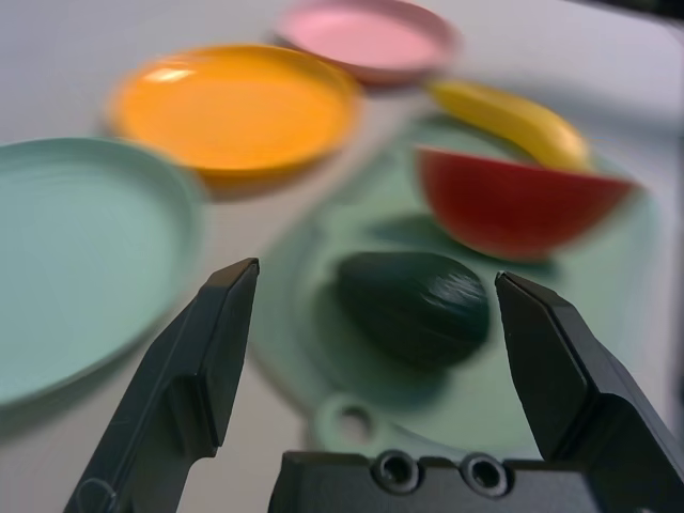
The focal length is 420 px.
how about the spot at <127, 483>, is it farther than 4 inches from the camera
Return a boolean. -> False
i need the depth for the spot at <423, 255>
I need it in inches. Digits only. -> 8.4
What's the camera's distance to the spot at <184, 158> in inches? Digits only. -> 13.0
